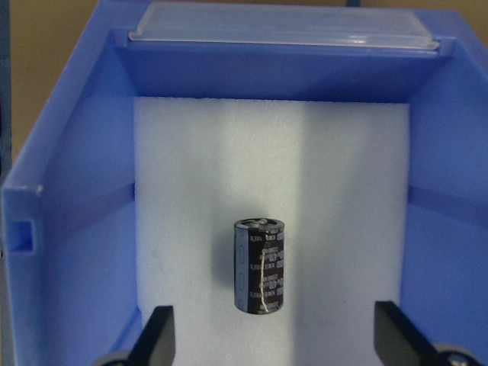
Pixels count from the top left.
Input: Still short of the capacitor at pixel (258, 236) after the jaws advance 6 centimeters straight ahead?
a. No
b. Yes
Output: a.
